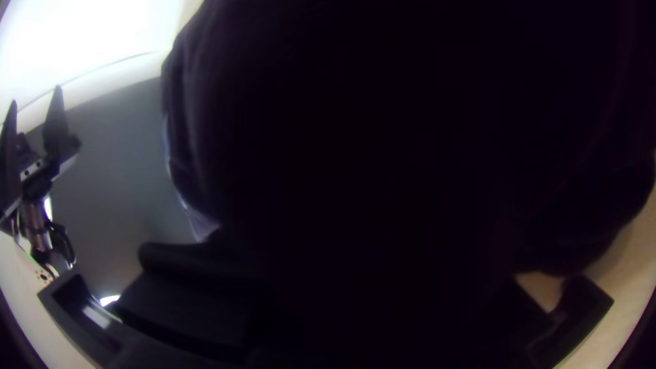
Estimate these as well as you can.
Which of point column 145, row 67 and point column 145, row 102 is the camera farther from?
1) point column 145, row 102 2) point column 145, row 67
1) point column 145, row 102
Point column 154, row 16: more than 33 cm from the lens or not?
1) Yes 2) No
1) Yes
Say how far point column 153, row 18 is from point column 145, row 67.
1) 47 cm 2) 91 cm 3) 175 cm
1) 47 cm
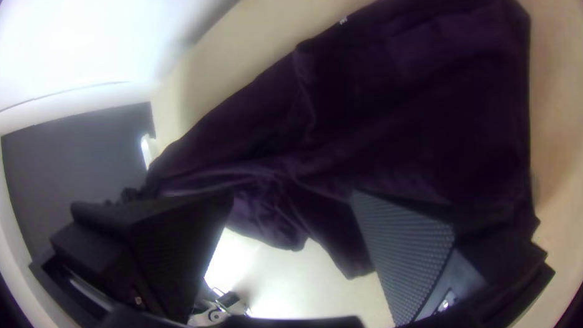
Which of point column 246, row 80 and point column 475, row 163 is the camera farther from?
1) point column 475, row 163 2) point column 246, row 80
2) point column 246, row 80
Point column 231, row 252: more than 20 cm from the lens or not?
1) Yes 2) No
1) Yes
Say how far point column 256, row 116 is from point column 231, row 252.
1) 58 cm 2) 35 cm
2) 35 cm
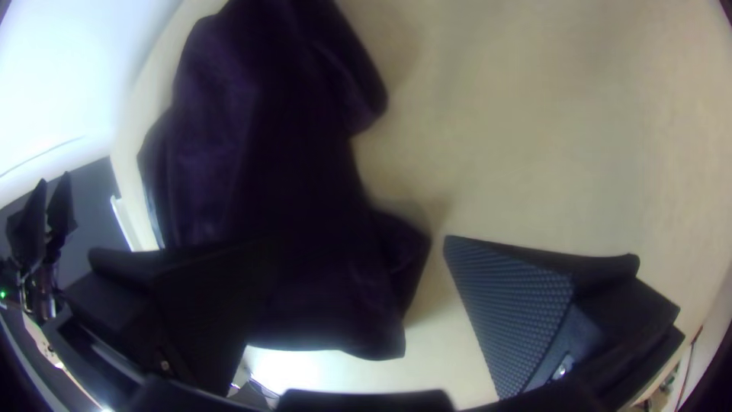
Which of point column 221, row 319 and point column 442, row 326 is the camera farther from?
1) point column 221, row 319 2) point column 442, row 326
2) point column 442, row 326
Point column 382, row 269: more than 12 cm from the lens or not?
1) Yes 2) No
1) Yes
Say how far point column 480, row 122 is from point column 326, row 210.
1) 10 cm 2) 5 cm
1) 10 cm
